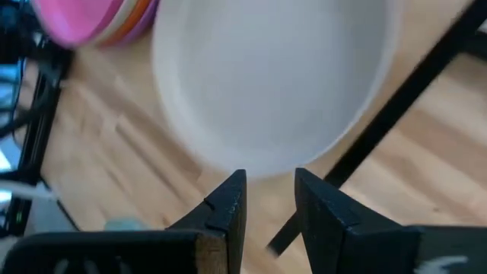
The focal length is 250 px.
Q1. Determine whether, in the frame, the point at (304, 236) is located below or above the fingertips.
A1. below

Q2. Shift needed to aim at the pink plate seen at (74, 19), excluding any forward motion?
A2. left 192 millimeters; up 82 millimeters

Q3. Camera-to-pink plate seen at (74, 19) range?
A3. 254 millimeters

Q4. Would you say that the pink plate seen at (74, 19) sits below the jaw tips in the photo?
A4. no

